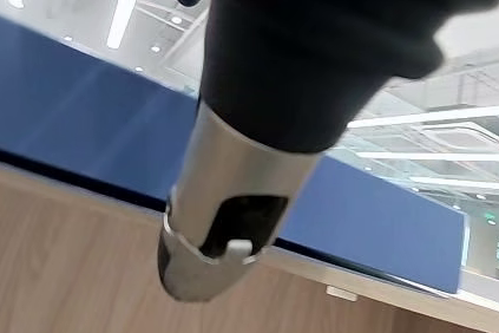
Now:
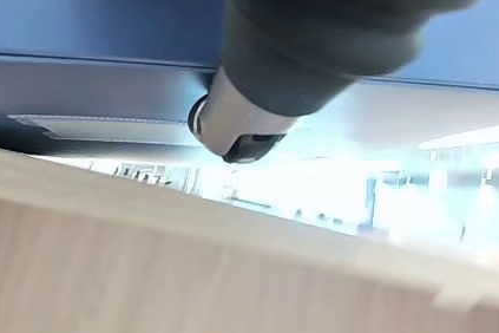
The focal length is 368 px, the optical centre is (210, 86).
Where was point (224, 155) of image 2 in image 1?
on the gripper
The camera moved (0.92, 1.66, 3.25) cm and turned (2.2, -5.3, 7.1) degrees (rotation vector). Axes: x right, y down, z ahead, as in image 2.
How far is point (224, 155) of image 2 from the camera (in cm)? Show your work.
Match in image 1: it moves with the camera, so can't triangulate
Depth by eye ≈ 11.7 cm
